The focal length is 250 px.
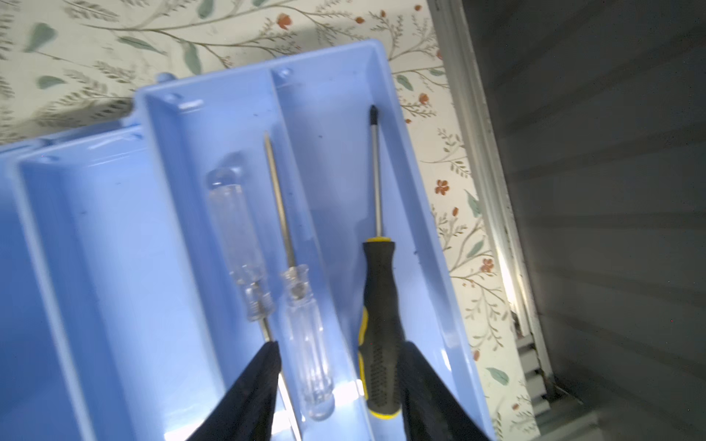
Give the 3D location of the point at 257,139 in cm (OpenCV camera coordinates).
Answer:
(-4.7, -4.1, 14.2)

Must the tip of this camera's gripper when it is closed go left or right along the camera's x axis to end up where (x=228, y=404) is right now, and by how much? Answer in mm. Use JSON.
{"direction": "left", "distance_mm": 28}

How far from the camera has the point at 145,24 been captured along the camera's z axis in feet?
0.780

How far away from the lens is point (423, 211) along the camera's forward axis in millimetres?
138

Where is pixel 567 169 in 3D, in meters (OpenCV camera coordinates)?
(0.235, -0.044, 0.255)

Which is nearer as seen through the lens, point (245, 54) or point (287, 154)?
point (287, 154)

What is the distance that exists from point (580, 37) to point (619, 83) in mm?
52

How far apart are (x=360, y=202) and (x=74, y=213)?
6.70 inches

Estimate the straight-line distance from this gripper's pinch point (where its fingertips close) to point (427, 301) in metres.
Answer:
0.084

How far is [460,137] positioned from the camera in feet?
0.903

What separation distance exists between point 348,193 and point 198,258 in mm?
87

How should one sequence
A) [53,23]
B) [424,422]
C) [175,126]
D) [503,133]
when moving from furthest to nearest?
1. [503,133]
2. [53,23]
3. [175,126]
4. [424,422]

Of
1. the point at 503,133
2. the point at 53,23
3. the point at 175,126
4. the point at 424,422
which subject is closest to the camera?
the point at 424,422

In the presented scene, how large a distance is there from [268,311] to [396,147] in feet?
0.365

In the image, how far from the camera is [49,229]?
0.133 metres

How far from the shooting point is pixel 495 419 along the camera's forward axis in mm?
268

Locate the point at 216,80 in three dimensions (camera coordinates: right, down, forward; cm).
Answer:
(-6.1, -6.2, 12.2)

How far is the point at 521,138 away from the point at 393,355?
30.2 cm

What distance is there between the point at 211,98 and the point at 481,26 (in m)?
0.347

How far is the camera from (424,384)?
69 millimetres

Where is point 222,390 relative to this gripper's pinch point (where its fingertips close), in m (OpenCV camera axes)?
(-0.052, 0.024, 0.017)

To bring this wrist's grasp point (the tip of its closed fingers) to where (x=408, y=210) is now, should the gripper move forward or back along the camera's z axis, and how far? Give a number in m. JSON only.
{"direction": "forward", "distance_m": 0.057}

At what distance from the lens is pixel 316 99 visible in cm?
14.9

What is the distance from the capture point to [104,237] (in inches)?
5.83

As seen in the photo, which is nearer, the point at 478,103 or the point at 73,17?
the point at 73,17

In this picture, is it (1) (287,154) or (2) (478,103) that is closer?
(1) (287,154)

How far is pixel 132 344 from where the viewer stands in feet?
0.472
